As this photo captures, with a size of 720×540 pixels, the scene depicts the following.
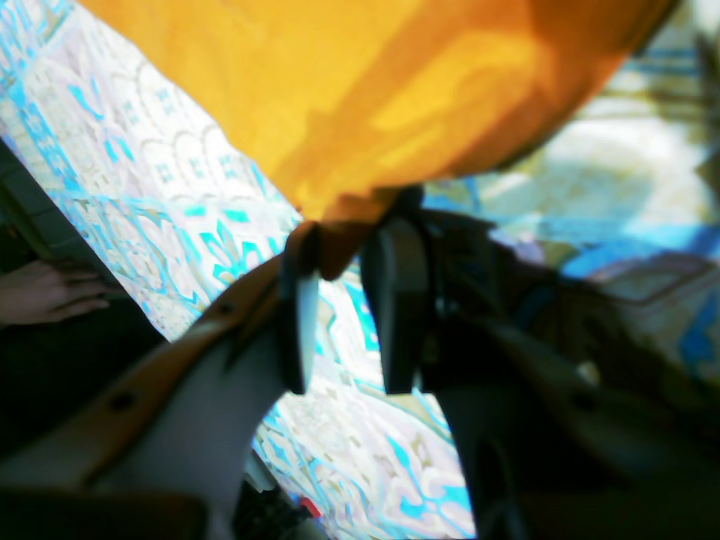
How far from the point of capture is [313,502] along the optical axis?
1.148 feet

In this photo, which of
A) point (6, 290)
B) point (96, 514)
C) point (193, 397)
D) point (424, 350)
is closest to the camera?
point (96, 514)

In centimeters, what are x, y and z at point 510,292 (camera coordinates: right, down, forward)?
(3.7, 0.6, 10.0)

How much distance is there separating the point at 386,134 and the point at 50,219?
231.8 centimetres

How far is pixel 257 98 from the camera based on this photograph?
123 millimetres

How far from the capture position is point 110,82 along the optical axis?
202 millimetres

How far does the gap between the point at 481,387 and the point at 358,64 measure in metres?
0.075

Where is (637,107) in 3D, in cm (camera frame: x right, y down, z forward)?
(4.5, -2.6, 6.5)

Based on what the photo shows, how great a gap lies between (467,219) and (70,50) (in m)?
0.239

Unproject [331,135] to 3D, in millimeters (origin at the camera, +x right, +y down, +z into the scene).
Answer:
(-7, -36, 110)

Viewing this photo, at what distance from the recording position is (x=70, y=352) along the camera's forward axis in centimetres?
70.9

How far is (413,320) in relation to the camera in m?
0.085

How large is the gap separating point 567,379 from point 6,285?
836 mm

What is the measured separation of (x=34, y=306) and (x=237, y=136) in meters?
0.717

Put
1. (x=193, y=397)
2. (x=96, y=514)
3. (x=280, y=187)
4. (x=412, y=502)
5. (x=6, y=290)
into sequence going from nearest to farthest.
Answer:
1. (x=96, y=514)
2. (x=193, y=397)
3. (x=280, y=187)
4. (x=412, y=502)
5. (x=6, y=290)

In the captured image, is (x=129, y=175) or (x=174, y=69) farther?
(x=129, y=175)

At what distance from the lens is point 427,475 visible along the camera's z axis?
17.0cm

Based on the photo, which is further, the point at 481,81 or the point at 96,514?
the point at 481,81

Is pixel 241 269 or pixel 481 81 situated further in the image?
pixel 241 269

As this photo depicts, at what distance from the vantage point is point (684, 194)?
0.066 metres

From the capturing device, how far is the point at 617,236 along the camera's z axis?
7.7 centimetres

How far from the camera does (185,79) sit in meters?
0.146

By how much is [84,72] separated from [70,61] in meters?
0.016
